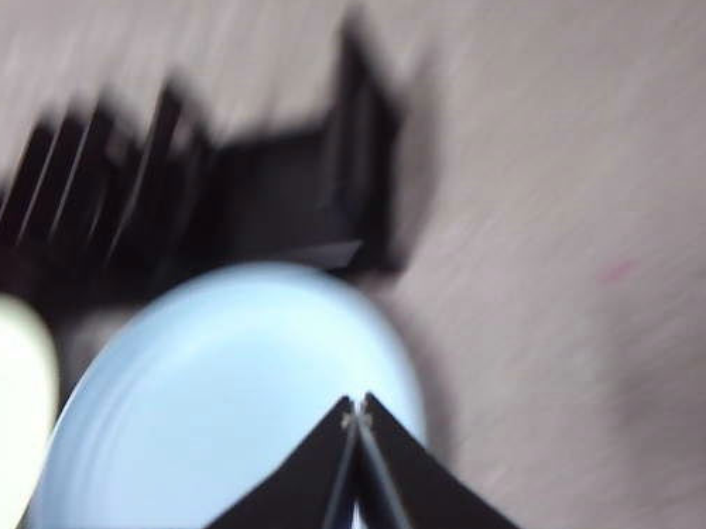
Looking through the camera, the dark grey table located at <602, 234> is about 30 cm away.
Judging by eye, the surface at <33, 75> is 59 cm from the camera.
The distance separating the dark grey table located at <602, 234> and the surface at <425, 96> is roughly 14 cm.
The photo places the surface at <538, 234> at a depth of 31 cm.
